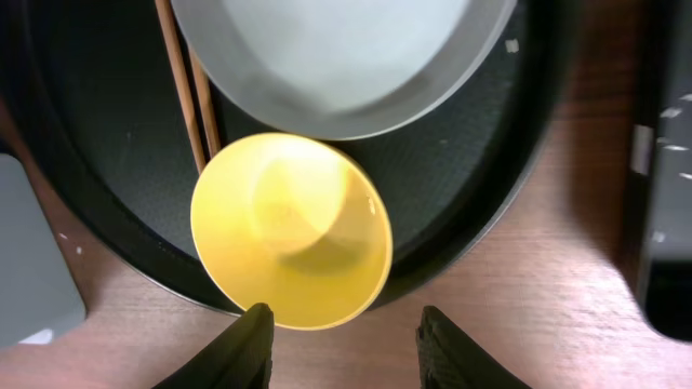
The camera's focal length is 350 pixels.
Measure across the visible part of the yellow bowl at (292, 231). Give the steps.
Actual size ~ 11.8 cm
Edge pixels: (197, 186), (388, 275)
Size in the image = sqrt((388 - 197)**2 + (275 - 186)**2) = 211 px
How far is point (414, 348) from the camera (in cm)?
25.9
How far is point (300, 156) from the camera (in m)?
0.228
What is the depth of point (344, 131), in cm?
20.3
